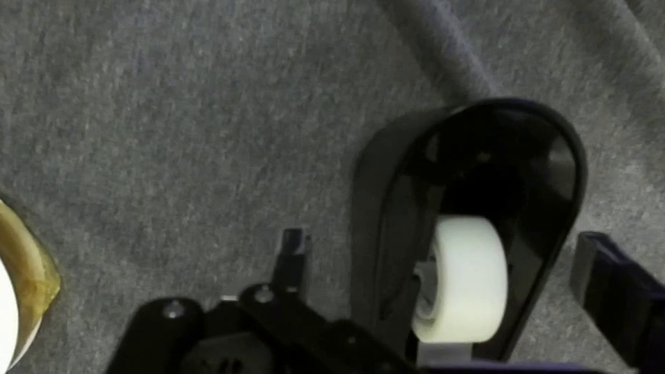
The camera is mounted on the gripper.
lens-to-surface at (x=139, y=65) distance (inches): 7.7
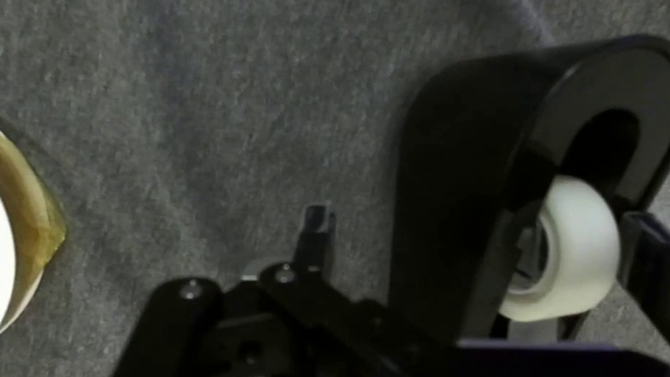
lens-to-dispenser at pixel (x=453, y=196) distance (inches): 6.4
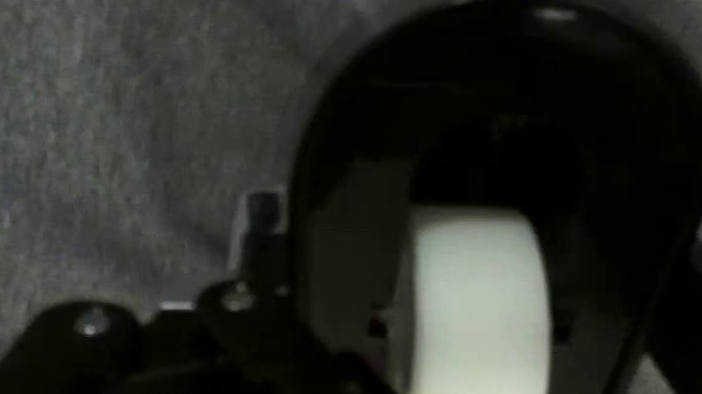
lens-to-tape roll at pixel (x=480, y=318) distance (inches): 5.9
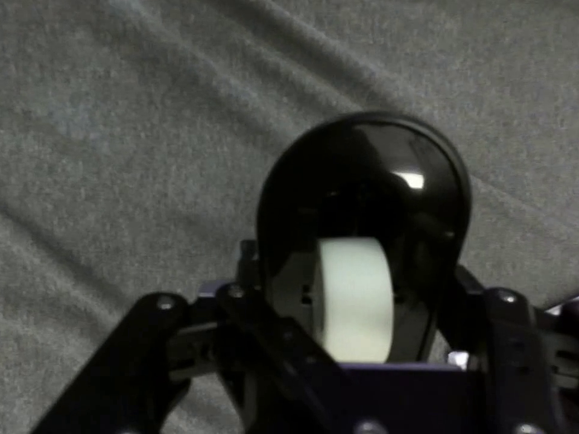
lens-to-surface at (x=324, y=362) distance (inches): 3.5
